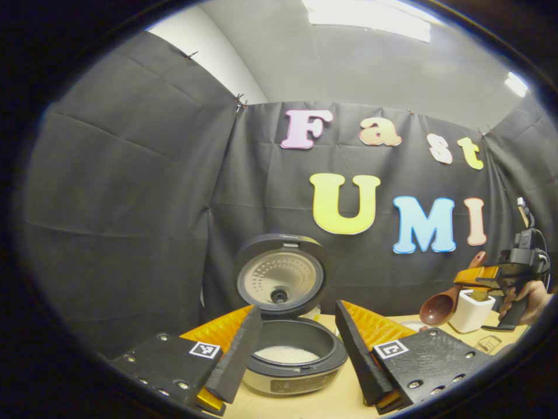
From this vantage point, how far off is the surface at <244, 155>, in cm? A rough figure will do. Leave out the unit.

112

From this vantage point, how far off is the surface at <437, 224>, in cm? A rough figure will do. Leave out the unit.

71

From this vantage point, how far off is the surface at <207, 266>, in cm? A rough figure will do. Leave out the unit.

96

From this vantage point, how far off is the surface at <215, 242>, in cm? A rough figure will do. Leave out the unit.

98

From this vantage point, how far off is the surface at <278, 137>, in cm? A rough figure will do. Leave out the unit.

112

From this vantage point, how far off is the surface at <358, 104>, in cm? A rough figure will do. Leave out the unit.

107

